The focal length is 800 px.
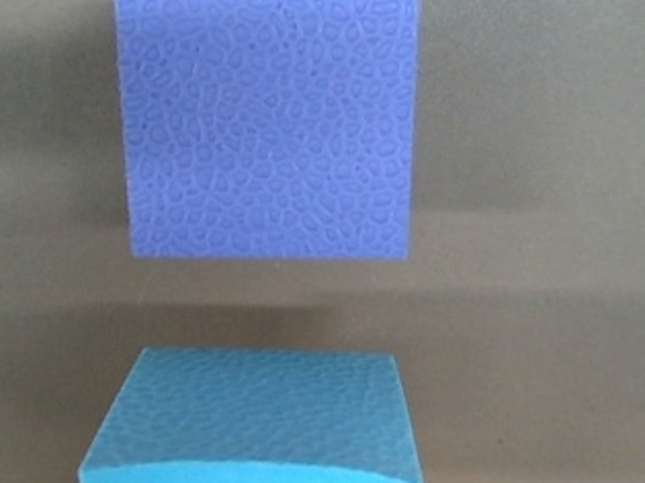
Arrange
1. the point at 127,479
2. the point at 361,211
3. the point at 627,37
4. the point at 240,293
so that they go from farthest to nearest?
1. the point at 240,293
2. the point at 627,37
3. the point at 361,211
4. the point at 127,479

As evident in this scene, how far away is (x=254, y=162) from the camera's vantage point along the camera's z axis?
0.160 m

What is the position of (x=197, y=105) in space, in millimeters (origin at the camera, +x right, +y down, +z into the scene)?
(-25, -27, 157)

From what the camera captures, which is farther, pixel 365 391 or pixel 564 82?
pixel 564 82

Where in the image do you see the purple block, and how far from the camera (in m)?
(267, 111), 0.157 m

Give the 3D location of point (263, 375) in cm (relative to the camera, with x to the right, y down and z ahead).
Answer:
(-1.3, 3.0, 17.4)

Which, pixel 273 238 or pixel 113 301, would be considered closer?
pixel 273 238

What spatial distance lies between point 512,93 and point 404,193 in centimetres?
7.3

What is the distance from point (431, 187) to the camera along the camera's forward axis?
227 mm

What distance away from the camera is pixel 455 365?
9.66 inches

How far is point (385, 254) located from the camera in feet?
0.548

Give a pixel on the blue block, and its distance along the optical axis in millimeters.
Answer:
(250, 428), 150 millimeters

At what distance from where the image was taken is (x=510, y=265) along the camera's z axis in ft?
0.770

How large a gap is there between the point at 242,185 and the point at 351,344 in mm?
96

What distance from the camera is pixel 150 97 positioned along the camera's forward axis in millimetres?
157

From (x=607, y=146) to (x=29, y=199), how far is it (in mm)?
165

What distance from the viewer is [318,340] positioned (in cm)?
24.3

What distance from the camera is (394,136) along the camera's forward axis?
0.158m

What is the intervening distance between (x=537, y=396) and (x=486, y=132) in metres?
0.086
